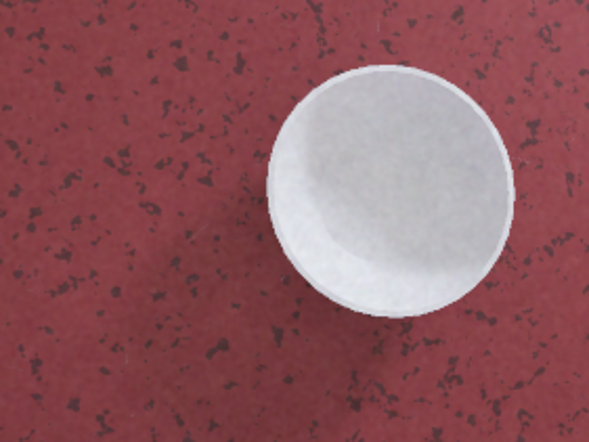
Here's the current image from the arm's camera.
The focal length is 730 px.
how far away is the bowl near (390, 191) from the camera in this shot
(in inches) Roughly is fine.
~15 inches
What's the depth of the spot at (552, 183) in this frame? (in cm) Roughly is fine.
~40 centimetres
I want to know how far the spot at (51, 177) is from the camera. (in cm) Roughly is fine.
~38 centimetres
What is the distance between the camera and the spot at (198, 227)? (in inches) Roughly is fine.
~15 inches
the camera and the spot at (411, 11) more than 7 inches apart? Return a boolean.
true
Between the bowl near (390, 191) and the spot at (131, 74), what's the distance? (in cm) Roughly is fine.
~14 centimetres
